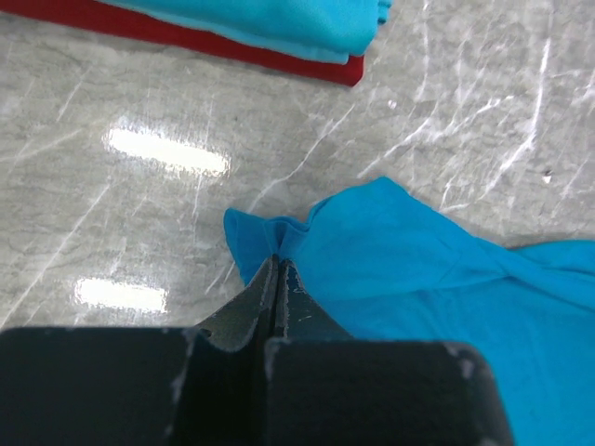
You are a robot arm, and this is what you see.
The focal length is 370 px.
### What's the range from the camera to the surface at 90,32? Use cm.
That's 23.8 cm.

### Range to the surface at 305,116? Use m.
Somewhere near 0.280 m.

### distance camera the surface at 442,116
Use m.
The depth is 0.311 m.

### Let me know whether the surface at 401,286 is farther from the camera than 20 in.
No.

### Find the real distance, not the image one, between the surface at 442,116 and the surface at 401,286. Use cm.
Around 15.0 cm.

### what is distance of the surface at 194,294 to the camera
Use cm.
I'd say 27.0 cm.

